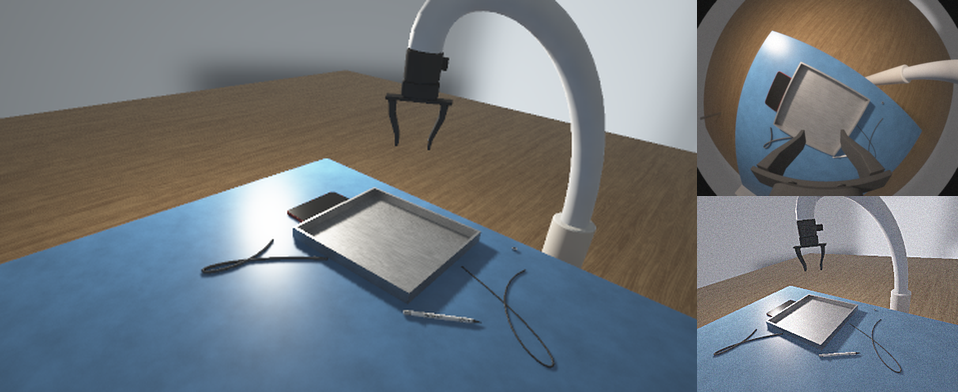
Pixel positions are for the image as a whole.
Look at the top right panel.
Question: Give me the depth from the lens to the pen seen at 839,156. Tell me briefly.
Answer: Depth: 13.9 inches.

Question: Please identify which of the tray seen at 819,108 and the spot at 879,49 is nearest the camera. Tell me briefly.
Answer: Should be the tray seen at 819,108.

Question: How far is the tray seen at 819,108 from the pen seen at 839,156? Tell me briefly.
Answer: About 9.4 inches, straight-line.

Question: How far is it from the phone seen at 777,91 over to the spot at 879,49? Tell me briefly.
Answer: I'd say 55.5 inches.

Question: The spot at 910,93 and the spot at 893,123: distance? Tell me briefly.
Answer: It comes to 54.6 inches.

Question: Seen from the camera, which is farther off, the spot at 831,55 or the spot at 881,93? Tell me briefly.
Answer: Farther: the spot at 831,55

